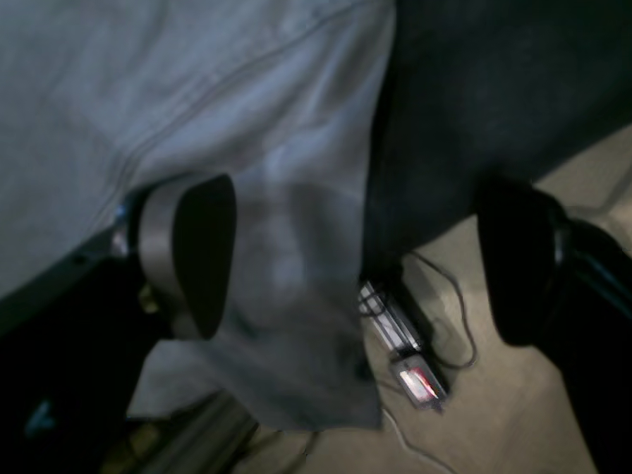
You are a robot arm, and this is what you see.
What's the range from the camera to the point at (233, 451)? Roughly is fine.
47 cm
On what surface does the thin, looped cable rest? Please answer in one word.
Floor
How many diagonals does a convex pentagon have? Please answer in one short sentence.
A convex pentagon has five diagonals.
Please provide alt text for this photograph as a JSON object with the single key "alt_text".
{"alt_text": "Dim view between two black gripper fingers of grey and dark fabric above a beige floor with cables and a pale device with a red part."}
Which is more close to camera, the power strip located at (411, 364) or the point at (4, 161)?
The point at (4, 161)
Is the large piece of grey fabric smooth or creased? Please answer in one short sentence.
The grey fabric is creased.
If I'm looking through this camera, how far away is the point at (396, 311)? Roughly is fine.
89 cm
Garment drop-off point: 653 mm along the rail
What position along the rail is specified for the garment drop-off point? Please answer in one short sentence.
The garment drop-off point is specified at 653 mm along the rail.
Does the point at (374, 306) or the point at (626, 207) sit farther from the camera?
The point at (374, 306)
